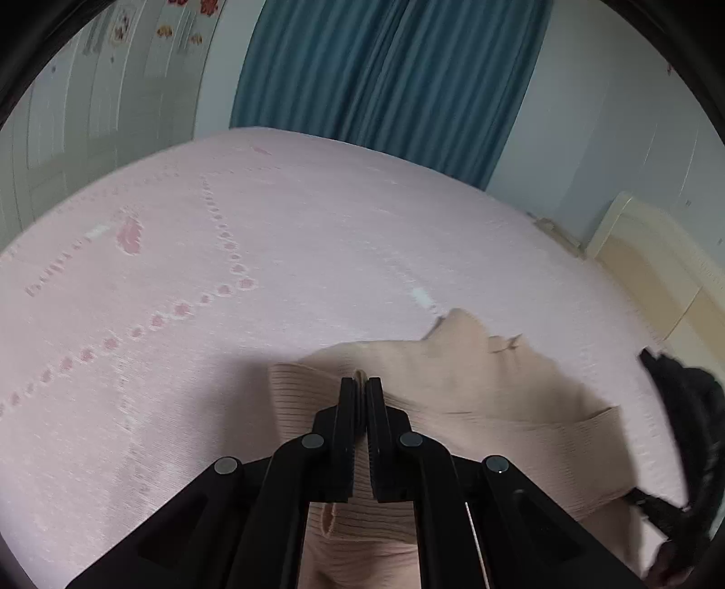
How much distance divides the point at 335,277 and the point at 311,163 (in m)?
0.523

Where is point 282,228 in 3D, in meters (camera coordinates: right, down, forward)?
(-0.103, -0.118, 0.359)

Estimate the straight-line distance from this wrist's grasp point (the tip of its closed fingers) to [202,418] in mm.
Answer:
110

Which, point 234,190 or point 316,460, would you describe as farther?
point 234,190

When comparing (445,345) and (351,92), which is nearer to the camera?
(445,345)

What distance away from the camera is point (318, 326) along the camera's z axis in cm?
24.8

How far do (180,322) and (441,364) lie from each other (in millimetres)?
229

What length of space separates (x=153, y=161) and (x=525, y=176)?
2247 mm

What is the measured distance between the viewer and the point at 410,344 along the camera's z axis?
0.244 metres

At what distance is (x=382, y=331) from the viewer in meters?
0.268

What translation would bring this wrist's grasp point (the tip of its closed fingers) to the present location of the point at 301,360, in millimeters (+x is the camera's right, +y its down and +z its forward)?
(-44, 1, 81)

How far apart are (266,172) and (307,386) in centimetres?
53.7

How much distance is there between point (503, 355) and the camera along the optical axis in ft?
0.899

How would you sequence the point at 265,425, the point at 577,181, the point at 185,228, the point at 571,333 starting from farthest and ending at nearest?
the point at 577,181 > the point at 571,333 > the point at 185,228 > the point at 265,425

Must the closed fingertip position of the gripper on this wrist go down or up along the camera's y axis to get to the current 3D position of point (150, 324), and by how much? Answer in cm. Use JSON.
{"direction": "up", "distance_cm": 2.7}

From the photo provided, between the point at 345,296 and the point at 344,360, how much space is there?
104 millimetres

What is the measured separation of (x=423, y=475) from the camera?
6.2 cm

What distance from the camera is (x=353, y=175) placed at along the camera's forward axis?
674 mm

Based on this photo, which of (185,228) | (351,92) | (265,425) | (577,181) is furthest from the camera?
(577,181)

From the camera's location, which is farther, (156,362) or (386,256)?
(386,256)

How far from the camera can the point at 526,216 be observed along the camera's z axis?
4.062ft

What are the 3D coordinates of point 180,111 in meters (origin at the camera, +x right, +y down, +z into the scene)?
(-1.222, -1.394, 1.233)

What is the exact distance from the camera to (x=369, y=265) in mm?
349

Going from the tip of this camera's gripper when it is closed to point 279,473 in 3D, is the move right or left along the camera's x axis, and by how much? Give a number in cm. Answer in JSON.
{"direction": "left", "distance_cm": 2.0}

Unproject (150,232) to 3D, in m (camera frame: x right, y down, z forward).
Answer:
(-0.269, -0.107, 0.276)

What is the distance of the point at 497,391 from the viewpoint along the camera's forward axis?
0.774 feet

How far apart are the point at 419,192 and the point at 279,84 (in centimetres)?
144.5
